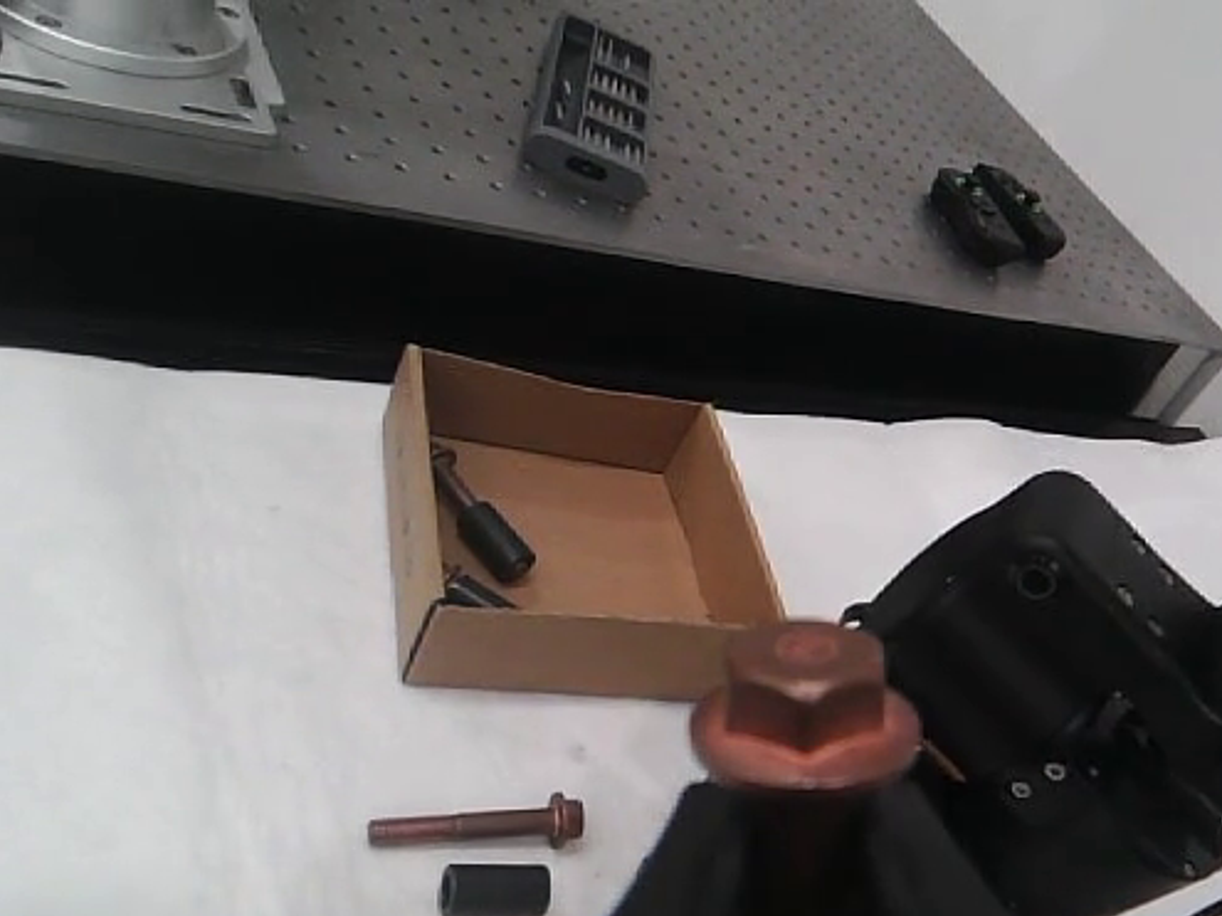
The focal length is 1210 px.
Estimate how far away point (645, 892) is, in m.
0.093
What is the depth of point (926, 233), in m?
0.868
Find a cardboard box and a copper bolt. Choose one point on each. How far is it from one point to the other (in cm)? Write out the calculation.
Cardboard box: at (578, 657), depth ≈ 47.8 cm
Copper bolt: at (801, 714), depth ≈ 10.0 cm
Gap in the image plane ≈ 8.9 cm
Depth gap = 47.8 - 10.0 = 37.8 cm
Distance = √(gap in the image plane² + depth gap²) = √(8.9² + 37.8²) = 38.8 cm
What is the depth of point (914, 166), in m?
0.954
